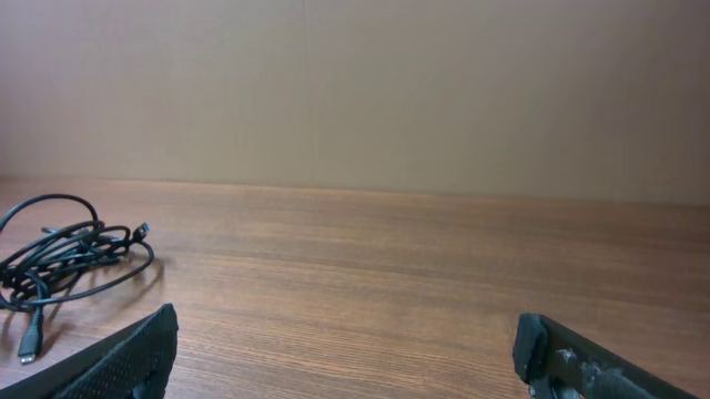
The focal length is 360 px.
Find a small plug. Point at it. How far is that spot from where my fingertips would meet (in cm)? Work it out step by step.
Where the fingertips would meet: pixel (350, 330), depth ≈ 9.5 cm
Small plug: pixel (30, 345), depth ≈ 32.7 cm
Ahead = object depth - fingertip depth = 32.7 - 9.5 = 23.2 cm
Right of the fingertips ≈ -29.4 cm
Down from the fingertips ≈ 10.0 cm
Distance = √(ahead² + right² + down²) = √(23.2² + (-29.4)² + 10.0²) = 38.8 cm
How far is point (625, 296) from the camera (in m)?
0.369
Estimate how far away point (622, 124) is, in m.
0.524
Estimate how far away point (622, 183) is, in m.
0.559
